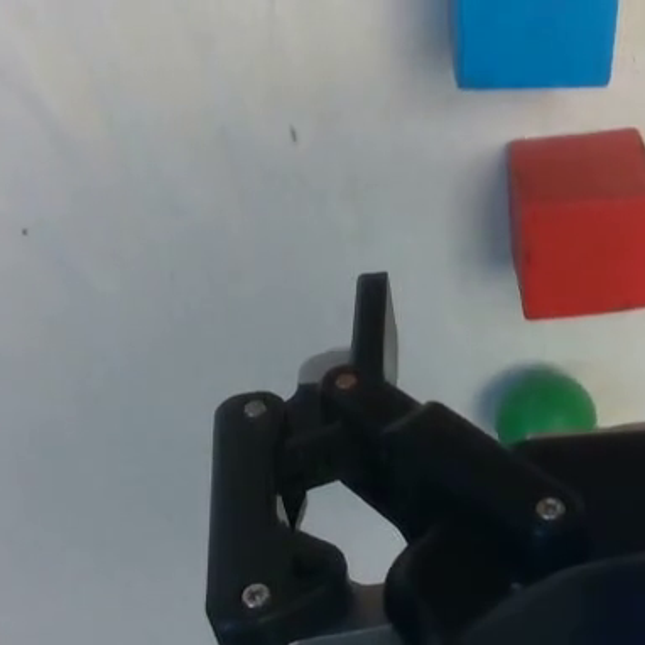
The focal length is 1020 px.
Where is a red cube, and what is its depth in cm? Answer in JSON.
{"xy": [588, 193], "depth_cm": 35.4}
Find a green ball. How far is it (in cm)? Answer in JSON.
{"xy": [542, 401], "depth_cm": 43.6}
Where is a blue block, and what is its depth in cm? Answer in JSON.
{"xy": [514, 43], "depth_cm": 31.2}
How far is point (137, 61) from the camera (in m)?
0.359
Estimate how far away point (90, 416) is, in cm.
46.3
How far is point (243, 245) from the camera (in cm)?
40.9
